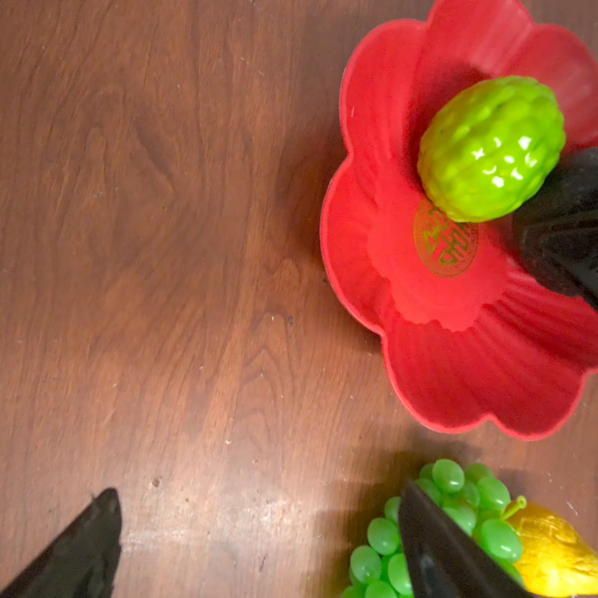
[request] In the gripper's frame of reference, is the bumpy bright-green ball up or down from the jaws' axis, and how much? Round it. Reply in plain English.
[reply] For the arm to point straight at the bumpy bright-green ball, its up/down shift in the gripper's own frame is 8 cm up.
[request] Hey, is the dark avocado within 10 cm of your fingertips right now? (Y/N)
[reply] N.
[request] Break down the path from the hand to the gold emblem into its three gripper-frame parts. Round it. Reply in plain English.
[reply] The hand-frame displacement from the fingertips to the gold emblem is 14 cm right, 2 cm up and 17 cm forward.
